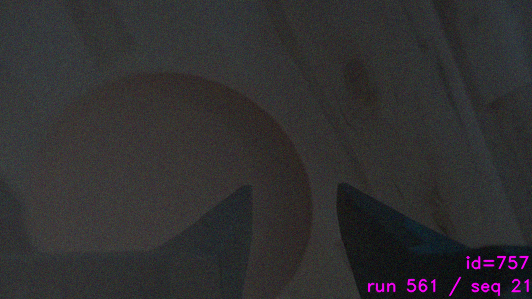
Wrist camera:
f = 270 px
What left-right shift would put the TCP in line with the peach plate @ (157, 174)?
left by 0.092 m
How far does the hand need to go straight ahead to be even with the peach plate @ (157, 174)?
around 0.078 m
